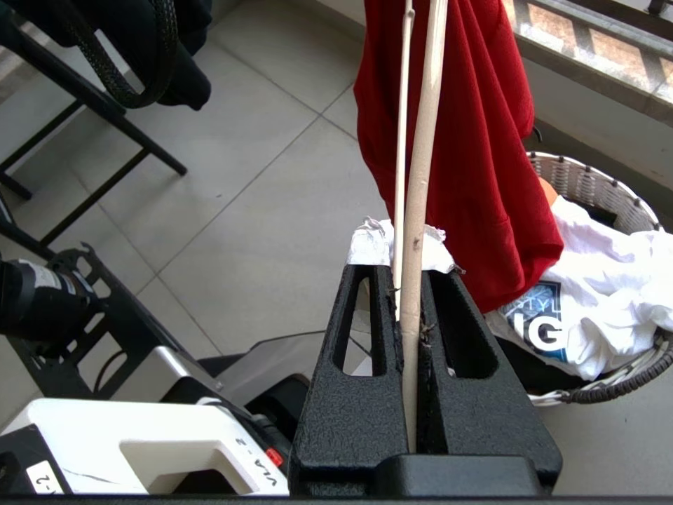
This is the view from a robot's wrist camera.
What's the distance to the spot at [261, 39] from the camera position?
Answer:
~1456 mm.
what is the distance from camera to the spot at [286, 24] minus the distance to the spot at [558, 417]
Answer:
~633 mm.
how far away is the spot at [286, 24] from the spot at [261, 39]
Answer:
~91 mm.
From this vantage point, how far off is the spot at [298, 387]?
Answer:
~732 mm.
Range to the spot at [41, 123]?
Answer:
~1410 mm.
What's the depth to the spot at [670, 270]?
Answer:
~511 mm.
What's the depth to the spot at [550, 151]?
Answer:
~1024 mm.
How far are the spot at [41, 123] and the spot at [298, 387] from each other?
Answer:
~1233 mm.
